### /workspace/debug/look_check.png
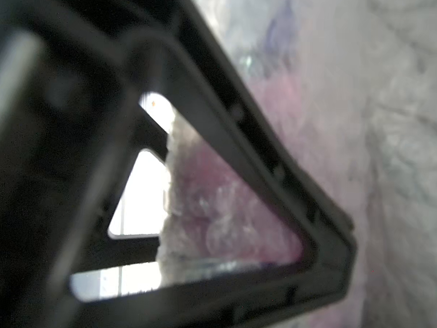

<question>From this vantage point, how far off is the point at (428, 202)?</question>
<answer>Around 69 mm.</answer>
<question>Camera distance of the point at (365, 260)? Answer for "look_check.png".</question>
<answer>Around 81 mm.</answer>
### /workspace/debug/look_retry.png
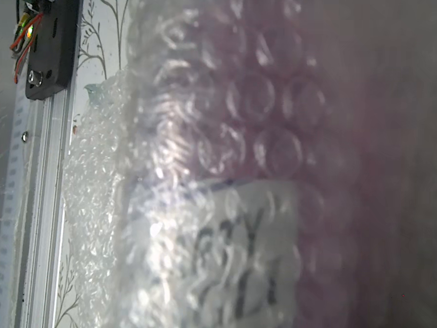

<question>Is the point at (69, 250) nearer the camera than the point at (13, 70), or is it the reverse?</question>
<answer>The point at (69, 250).</answer>
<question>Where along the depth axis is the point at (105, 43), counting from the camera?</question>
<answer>Around 215 mm.</answer>
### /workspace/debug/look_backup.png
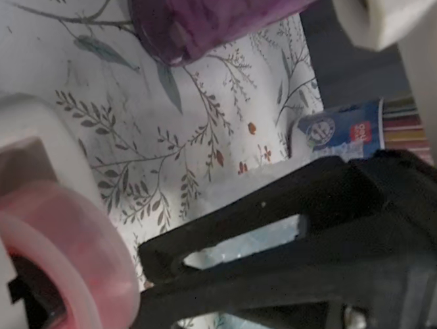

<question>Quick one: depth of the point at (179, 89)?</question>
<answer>Around 265 mm.</answer>
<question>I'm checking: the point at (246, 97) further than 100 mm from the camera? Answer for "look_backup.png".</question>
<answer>Yep.</answer>
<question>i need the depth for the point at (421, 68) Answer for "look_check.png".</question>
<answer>Around 74 mm.</answer>
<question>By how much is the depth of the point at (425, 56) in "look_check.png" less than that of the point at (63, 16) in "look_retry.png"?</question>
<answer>178 mm.</answer>
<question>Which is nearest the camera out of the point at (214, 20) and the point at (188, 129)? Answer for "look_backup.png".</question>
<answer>The point at (214, 20).</answer>
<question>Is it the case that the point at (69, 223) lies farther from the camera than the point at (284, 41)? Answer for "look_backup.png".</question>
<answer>Nope.</answer>
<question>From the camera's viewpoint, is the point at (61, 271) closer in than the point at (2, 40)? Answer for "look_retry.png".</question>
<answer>Yep.</answer>
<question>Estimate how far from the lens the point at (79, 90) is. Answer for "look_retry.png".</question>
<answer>Around 236 mm.</answer>
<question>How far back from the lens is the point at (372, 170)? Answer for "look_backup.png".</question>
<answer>Around 135 mm.</answer>
